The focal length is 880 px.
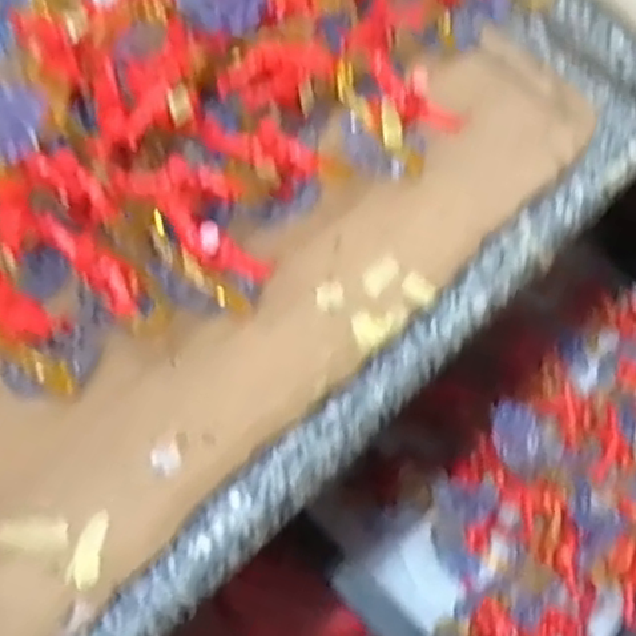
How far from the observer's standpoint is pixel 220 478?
0.345 metres

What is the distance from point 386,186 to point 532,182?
67mm

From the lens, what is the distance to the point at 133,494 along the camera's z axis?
340 mm

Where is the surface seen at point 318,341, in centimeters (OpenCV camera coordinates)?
(0.2, 0.8, 35.8)

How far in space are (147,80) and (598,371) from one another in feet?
1.229

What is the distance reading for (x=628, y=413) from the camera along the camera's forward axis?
1.886 feet

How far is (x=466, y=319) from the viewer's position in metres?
0.372

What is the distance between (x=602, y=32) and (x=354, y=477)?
33.0 centimetres

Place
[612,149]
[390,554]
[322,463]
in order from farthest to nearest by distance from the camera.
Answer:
[390,554], [612,149], [322,463]

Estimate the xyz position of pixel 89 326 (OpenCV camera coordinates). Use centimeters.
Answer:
(-8.7, 0.1, 36.2)

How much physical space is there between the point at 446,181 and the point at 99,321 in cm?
15.3

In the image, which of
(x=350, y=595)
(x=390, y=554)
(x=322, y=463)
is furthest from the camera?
(x=390, y=554)

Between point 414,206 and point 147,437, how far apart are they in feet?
0.458

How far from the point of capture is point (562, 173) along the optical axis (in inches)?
15.27

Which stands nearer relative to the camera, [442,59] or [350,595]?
[442,59]

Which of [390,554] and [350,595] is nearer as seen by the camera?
[350,595]

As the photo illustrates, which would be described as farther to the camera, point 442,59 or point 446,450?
point 446,450

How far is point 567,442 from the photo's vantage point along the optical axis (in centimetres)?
57.0

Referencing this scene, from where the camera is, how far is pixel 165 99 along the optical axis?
0.357 metres

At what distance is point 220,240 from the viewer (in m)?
0.328

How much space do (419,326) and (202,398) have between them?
3.54 inches

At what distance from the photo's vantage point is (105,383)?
358 millimetres

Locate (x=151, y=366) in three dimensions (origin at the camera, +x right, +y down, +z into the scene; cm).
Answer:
(-6.2, 1.6, 35.8)
